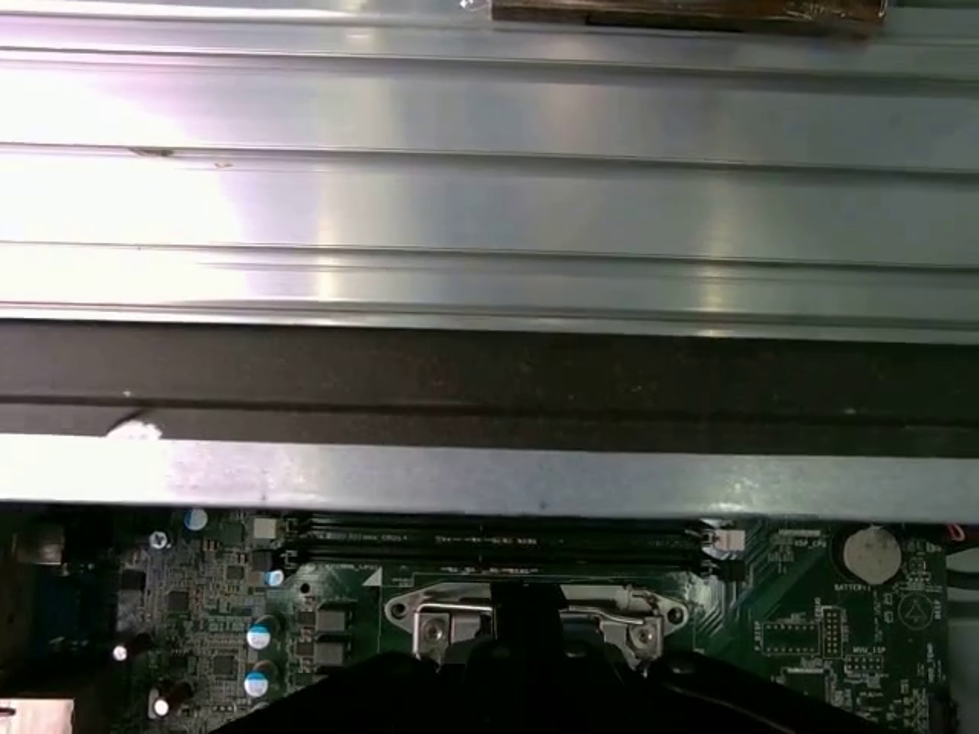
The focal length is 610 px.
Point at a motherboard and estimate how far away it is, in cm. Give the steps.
Location: (247, 604)
Endpoints: (118, 620), (946, 620)
Span in the image = 946 − 118 = 828 px
Actual span ≈ 28.4 cm
Distance = focal length × actual span ÷ span in the image = 610 × 28.4 ÷ 828 = 20.9 cm
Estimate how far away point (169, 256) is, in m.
0.238
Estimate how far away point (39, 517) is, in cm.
18.0
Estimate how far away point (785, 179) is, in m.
0.242
